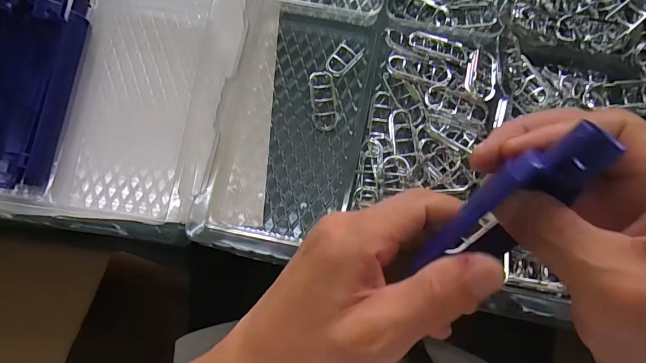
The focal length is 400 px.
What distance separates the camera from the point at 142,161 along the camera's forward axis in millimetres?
349

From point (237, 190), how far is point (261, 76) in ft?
0.340

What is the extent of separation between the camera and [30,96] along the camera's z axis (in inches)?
13.22

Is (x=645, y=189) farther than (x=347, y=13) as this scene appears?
No

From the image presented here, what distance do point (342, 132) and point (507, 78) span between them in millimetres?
144

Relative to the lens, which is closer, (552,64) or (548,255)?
(548,255)

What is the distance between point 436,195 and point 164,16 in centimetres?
31.2

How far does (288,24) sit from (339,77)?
2.73 inches

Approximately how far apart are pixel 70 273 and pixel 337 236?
0.583 m

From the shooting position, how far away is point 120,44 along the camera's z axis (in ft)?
1.203

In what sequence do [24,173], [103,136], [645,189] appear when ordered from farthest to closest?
1. [103,136]
2. [24,173]
3. [645,189]

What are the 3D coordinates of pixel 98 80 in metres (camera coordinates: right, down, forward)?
(-0.207, -0.093, 0.364)

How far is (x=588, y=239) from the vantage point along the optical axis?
0.158 m

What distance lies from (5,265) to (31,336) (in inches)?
4.24

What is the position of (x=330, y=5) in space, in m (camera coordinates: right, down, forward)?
(0.007, -0.163, 0.367)

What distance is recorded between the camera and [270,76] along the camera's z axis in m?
0.356

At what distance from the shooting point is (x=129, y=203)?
0.343 metres

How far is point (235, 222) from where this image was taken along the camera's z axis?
32.9 cm

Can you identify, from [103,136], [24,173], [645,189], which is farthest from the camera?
[103,136]

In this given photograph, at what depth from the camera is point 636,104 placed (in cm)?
31.3

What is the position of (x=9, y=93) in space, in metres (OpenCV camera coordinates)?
(-0.267, -0.075, 0.338)

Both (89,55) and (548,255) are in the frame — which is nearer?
(548,255)

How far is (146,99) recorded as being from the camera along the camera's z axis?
0.353 m
